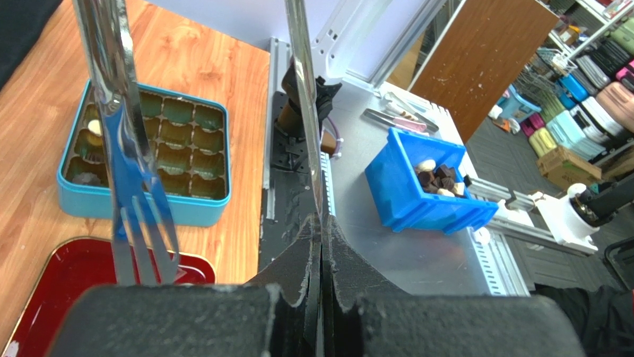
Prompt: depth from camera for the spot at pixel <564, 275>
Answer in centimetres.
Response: About 233.6 cm.

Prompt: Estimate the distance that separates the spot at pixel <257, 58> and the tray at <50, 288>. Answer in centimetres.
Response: About 57.4 cm.

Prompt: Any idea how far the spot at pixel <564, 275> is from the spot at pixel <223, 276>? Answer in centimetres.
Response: About 270.3 cm.

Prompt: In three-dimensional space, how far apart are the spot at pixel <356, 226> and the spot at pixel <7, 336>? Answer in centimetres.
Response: About 44.7 cm.

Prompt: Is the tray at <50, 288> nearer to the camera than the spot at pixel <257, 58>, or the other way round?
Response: The tray at <50, 288>.

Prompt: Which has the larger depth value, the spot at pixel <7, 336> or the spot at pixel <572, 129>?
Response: The spot at pixel <572, 129>.

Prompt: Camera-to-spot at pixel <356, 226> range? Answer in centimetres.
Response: About 58.8 cm.

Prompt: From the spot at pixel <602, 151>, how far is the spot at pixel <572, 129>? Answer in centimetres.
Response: About 36.6 cm.

